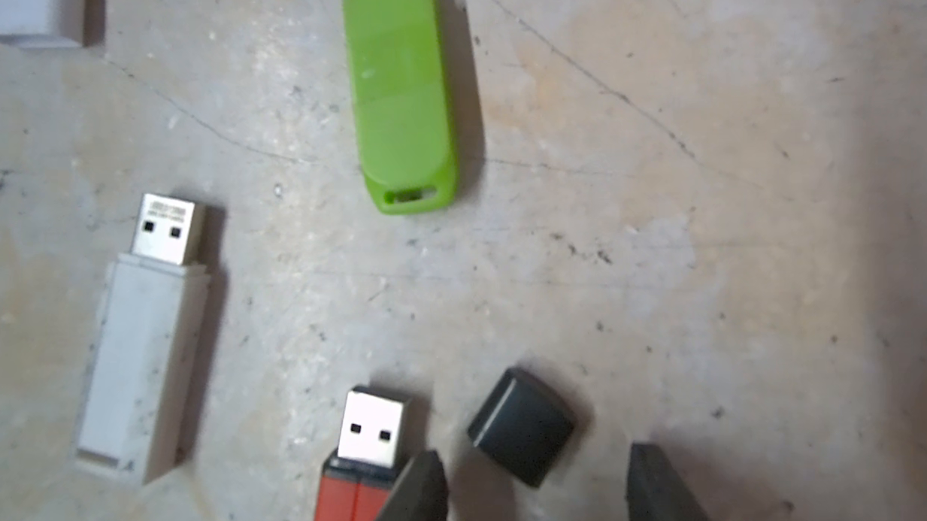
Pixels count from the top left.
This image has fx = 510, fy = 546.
What's the length of the vector from the white drive near (143,360) to the white cover near (35,3) (centimeters)? Answer in JSON.

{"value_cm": 7.5}

What's the length of the vector from the black cover near (522,437) to the usb drive near (347,510) (centimeters)? Answer in JSON.

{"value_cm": 3.6}

What's the length of the vector from the table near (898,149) to the green drive near (401,89) (centimeters)? Answer in JSON.

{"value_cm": 10.0}

Tell me the width of the black cover near (522,437) in the real world. (Unit: centimeters) Answer in JSON.

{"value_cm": 1.8}

Let me know the depth of the table. (Unit: centimeters) Answer in JSON.

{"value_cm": 10.1}

